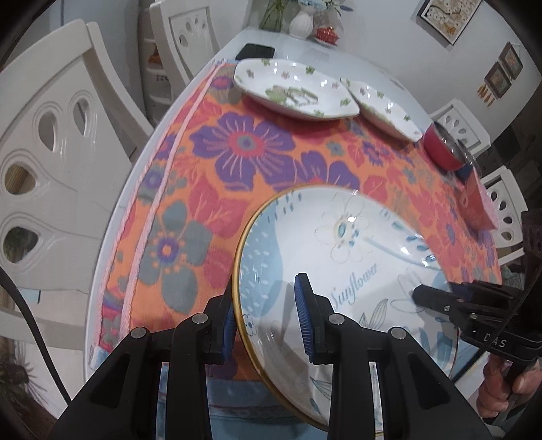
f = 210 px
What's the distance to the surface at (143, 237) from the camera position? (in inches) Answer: 5.5 inches.
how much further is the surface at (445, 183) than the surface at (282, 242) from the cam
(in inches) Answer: 6.8 inches.
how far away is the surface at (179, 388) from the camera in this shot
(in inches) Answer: 1.7 inches.
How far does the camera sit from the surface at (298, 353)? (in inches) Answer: 4.3 inches.
